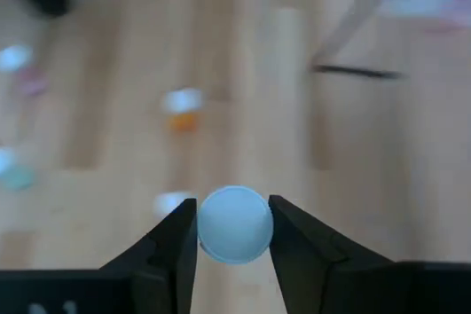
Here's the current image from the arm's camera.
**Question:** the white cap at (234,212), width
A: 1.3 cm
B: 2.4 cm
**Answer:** B

